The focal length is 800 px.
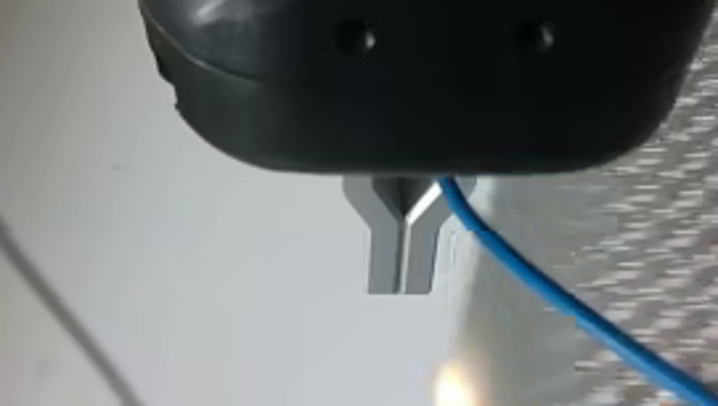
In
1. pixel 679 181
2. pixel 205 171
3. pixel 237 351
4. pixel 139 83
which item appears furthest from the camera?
pixel 139 83

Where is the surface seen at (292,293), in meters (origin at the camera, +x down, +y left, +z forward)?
(0.050, 0.037, 0.444)

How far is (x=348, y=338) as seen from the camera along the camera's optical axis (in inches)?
16.56

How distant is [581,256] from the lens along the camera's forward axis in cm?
39.0

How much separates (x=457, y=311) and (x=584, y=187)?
8.8 cm

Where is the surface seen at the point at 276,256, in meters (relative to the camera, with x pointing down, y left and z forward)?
(0.030, 0.047, 0.457)

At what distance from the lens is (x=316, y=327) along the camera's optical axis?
430mm

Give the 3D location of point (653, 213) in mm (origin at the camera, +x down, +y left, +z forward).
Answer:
(5, -139, 386)

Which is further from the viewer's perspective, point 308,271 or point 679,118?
point 308,271

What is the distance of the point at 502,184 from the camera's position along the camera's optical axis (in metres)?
0.42

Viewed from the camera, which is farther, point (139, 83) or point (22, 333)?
point (139, 83)

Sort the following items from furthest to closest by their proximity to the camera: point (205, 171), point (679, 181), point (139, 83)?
1. point (139, 83)
2. point (205, 171)
3. point (679, 181)

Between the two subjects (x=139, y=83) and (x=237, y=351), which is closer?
(x=237, y=351)

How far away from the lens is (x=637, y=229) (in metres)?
0.39

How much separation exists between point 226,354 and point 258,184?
0.10 meters

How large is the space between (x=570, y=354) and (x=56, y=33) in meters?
0.45

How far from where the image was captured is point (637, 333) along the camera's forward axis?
1.200 feet

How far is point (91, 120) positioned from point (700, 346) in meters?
0.41

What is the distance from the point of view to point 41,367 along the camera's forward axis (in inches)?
19.35

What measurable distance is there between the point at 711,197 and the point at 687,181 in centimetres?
1.3

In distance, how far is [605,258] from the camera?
15.17 inches

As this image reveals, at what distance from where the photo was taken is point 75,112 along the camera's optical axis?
56.8 cm

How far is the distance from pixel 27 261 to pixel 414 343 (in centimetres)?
27.9
